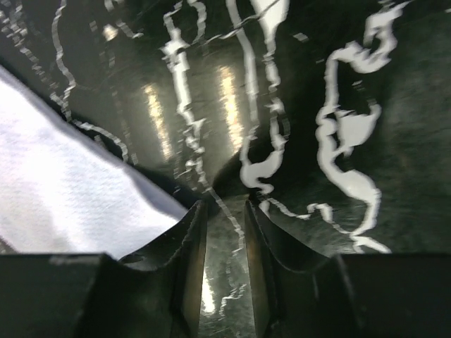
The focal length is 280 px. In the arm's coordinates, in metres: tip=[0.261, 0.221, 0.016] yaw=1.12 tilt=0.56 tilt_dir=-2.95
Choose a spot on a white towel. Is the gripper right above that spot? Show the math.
White towel: pixel (71, 198)
Going straight down, the gripper lands at: (229, 201)
Gap right in the image ≈ -0.107 m
Gap up in the image ≈ -0.012 m
Image right, in the arm's axes = (cos(yaw), sin(yaw)) = (cos(1.12), sin(1.12)) = (0.436, 0.900)
Image up, in the arm's axes = (-sin(yaw), cos(yaw)) = (-0.900, 0.436)
Move = gap right · image right + gap up · image up = -0.107 · (0.436, 0.900) + (-0.012) · (-0.900, 0.436) = (-0.036, -0.102) m
Target = tip + move = (0.261, 0.221) + (-0.036, -0.102) = (0.225, 0.119) m
Distance to move = √((-0.036)² + (-0.102)²) = 0.108 m
Lined up (within 0.02 m)? 0.108 ≥ 0.02, so no
